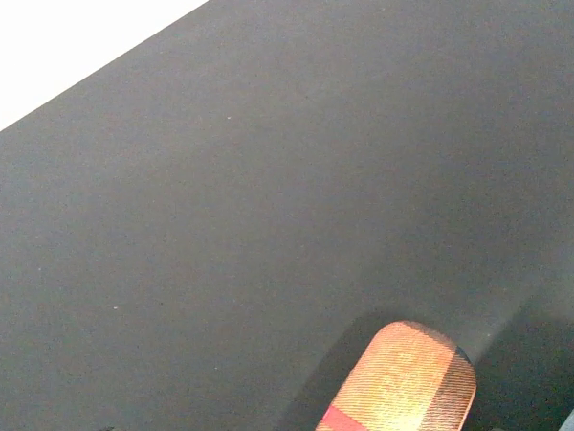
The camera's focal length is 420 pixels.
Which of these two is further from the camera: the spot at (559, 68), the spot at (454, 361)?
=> the spot at (559, 68)
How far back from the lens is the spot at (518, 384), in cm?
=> 23.0 centimeters
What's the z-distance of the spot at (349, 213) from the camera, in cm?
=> 31.0 centimeters
